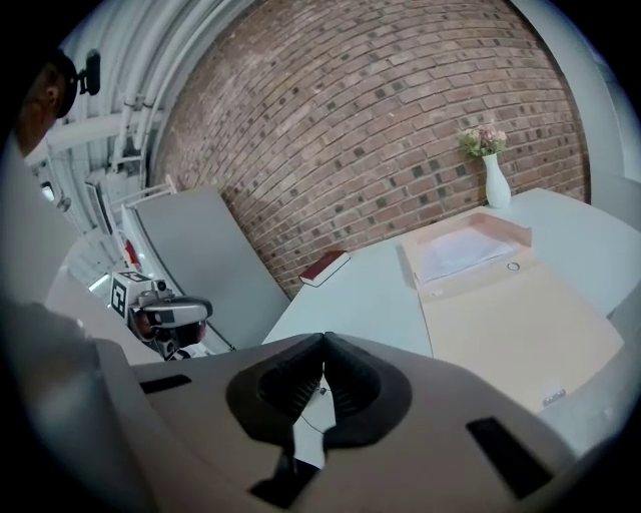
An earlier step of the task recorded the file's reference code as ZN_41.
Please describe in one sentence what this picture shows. A wide-angle view from above a dark gripper shows a white table holding an open pale folder or box file with papers, a dark red book and a white vase of flowers, with a brick wall behind it and part of a person's face at the upper left.
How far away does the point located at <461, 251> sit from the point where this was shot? 0.35 meters
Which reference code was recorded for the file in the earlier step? The recorded reference code was ZN_41.
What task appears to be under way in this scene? The task appears to involve handling papers with the open file on the table.
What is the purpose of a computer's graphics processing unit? A graphics processing unit performs many calculations in parallel, chiefly to render images and video.
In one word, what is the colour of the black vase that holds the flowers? White
